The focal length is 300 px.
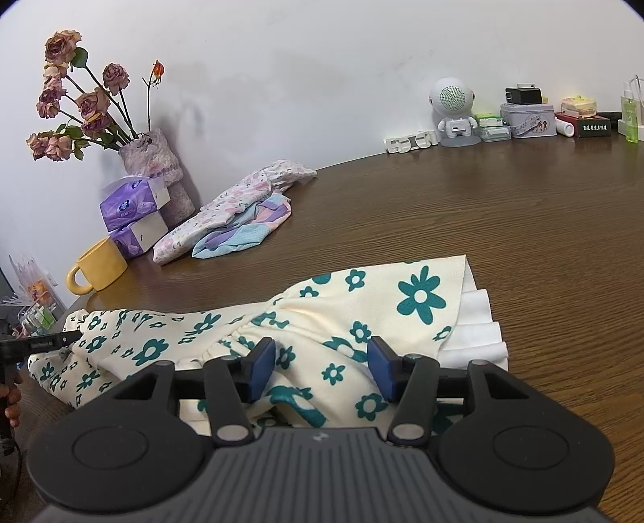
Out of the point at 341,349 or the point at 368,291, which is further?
the point at 368,291

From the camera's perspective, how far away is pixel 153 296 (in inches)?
14.26

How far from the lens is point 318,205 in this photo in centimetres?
42.5

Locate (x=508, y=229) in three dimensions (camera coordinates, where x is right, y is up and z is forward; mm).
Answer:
(165, 39, 230)

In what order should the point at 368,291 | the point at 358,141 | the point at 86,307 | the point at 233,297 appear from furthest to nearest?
the point at 358,141, the point at 86,307, the point at 233,297, the point at 368,291

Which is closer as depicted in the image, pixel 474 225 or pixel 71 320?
pixel 474 225

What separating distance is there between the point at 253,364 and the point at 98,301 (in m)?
0.52

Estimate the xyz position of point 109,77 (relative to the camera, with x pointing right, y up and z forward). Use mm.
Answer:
(-442, 407, 406)

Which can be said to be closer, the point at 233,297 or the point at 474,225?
the point at 474,225

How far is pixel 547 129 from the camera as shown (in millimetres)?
404

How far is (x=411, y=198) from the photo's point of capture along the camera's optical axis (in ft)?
1.14

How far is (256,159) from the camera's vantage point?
654 millimetres

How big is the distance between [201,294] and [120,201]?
1.278 feet

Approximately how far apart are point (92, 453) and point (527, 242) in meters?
0.28

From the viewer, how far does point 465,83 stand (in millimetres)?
426

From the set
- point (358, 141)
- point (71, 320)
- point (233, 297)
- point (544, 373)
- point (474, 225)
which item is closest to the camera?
point (544, 373)

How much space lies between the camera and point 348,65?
498mm

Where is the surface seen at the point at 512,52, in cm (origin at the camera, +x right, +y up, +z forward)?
(38.3, 44.7, 39.1)

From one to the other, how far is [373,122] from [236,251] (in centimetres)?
39.7

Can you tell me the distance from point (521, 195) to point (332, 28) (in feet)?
1.59

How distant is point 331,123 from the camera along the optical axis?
57.9 centimetres

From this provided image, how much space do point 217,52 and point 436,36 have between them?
46.5 centimetres

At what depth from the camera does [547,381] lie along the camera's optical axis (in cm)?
11.5
